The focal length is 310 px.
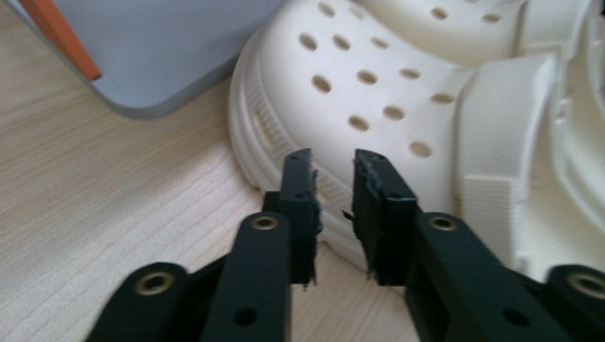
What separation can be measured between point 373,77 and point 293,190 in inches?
3.31

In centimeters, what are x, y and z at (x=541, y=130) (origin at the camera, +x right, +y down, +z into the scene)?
(11.4, -2.0, 14.7)

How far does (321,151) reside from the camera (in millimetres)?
134

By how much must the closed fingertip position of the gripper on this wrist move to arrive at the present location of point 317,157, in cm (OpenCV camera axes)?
(-0.3, -0.8, 2.4)

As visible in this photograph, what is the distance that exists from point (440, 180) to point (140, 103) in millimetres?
153

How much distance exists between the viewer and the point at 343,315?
162 millimetres

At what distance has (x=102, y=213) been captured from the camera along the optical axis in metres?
0.149

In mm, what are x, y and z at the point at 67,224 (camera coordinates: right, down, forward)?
(-109, 25, 143)

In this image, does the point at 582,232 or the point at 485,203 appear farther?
the point at 582,232

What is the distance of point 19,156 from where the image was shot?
0.148 metres

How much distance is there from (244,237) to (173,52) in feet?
0.522

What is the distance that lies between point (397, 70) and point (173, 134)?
123mm

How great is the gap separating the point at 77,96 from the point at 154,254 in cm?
9.8

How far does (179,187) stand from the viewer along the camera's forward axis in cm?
16.4

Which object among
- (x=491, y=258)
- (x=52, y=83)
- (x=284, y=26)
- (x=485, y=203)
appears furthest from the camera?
(x=52, y=83)

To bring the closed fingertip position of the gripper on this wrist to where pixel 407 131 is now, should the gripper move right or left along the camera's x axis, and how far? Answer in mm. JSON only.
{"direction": "right", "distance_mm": 34}

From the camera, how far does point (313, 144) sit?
13.5 cm

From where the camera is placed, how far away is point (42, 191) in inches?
5.71

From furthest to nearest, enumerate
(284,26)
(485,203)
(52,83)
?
1. (52,83)
2. (284,26)
3. (485,203)

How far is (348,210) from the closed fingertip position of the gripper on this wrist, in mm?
27

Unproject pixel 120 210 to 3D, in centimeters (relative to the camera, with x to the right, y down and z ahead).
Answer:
(-9.0, 1.9, 15.2)

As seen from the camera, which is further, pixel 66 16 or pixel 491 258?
pixel 66 16

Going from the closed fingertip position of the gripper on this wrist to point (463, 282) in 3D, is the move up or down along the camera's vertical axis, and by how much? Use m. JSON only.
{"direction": "down", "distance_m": 0.018}

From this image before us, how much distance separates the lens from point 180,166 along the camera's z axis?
16.8 cm

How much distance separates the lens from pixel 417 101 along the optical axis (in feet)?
0.440

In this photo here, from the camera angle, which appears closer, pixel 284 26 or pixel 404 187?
pixel 404 187

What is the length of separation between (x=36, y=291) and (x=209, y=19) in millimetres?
174
